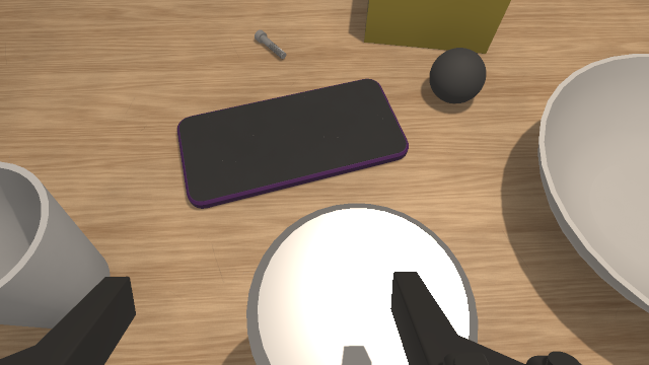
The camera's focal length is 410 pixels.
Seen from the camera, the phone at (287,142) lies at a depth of 28cm.
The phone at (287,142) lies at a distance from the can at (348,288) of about 17cm.
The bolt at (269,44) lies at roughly 33cm from the camera.
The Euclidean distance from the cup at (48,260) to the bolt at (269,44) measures 23cm.
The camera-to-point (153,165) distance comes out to 28cm.
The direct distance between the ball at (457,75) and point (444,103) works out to 3cm.
